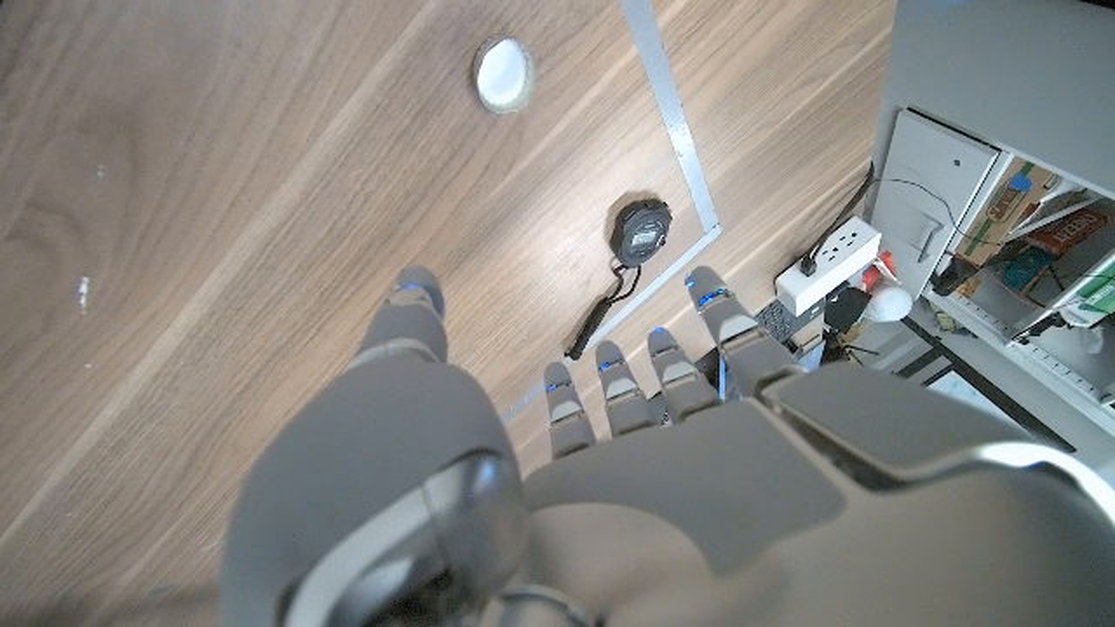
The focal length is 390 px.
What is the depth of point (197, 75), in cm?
19.5
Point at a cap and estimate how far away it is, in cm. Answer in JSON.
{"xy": [502, 70], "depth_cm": 24.7}
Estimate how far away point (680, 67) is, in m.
0.301
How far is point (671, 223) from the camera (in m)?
0.420
